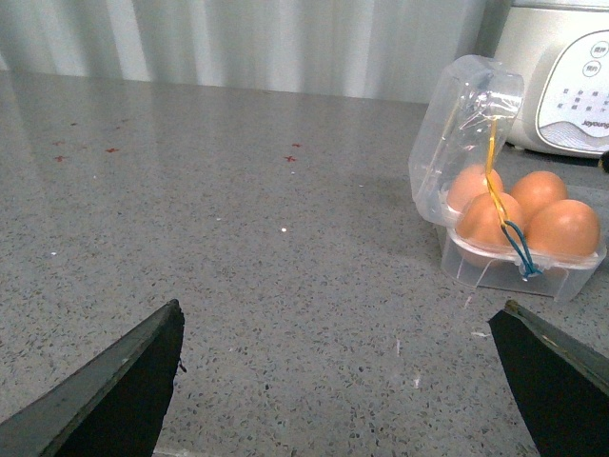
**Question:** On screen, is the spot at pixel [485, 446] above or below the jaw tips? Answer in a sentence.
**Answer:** In the shot, the spot at pixel [485, 446] is below the jaw tips.

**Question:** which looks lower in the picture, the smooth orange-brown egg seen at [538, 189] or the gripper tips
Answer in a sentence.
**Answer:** In the picture, the gripper tips appear lower than the smooth orange-brown egg seen at [538, 189].

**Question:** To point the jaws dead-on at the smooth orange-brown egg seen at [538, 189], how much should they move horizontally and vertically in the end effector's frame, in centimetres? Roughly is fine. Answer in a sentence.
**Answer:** It's 17 centimetres to the right and 4 centimetres down in the gripper's frame.

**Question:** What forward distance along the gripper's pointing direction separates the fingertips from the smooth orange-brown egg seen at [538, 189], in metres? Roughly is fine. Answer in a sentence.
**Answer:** Along the tool axis, the smooth orange-brown egg seen at [538, 189] sits beyond the tool tip by 0.18 metres.

